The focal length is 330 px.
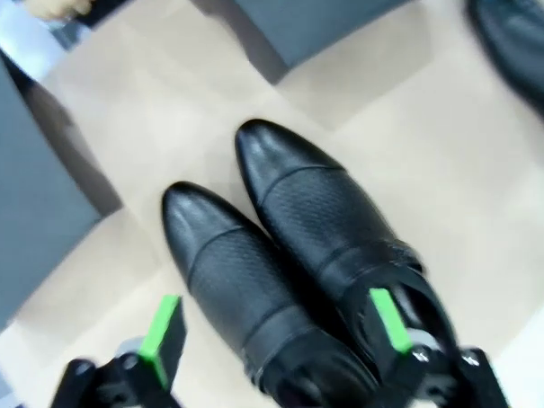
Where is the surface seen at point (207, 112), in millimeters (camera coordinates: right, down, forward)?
(-62, -88, 301)

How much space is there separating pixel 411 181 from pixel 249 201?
0.507 ft

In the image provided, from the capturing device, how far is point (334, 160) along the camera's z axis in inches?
10.62

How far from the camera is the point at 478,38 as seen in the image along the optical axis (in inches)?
11.87

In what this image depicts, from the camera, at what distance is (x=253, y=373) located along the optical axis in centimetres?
20.3

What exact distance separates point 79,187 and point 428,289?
0.271 meters

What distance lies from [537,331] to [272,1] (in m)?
0.449

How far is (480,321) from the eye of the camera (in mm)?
280

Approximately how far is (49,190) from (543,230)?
50.2cm

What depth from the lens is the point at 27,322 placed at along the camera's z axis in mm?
287

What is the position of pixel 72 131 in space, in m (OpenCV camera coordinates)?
(-0.217, -0.079, 0.303)

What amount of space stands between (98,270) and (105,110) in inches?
6.56

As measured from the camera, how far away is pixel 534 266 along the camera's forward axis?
0.282m

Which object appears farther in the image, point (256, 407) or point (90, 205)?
point (256, 407)

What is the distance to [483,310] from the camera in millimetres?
280

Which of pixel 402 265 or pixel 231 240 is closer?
pixel 402 265

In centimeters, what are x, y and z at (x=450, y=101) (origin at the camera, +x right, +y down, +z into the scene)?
(18.7, -10.9, 29.7)

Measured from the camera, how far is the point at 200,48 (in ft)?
1.010

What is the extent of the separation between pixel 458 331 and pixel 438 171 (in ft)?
0.545

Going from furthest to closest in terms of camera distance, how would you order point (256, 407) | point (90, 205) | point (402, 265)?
point (256, 407)
point (90, 205)
point (402, 265)

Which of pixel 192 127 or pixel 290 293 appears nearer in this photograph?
pixel 290 293

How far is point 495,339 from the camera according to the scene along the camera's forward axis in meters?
0.277

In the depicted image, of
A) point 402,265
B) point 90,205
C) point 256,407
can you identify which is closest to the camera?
point 402,265
